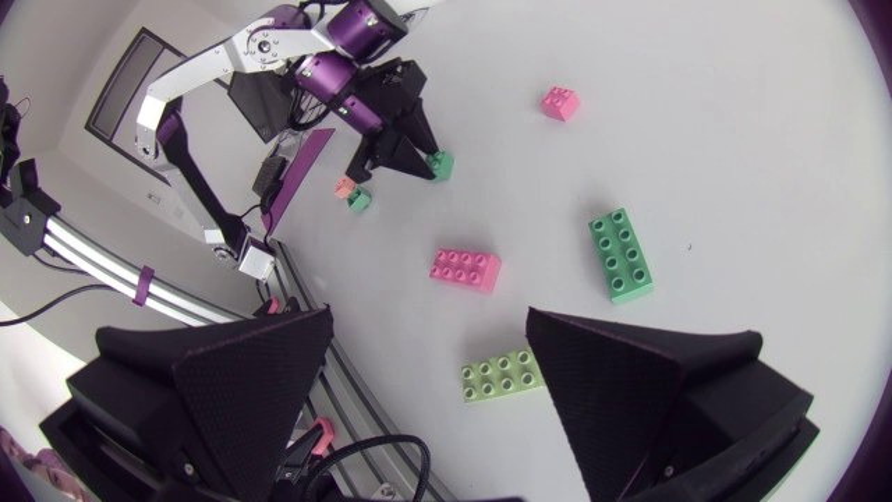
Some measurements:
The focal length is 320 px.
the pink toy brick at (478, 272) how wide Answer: Best guess: 2.9cm.
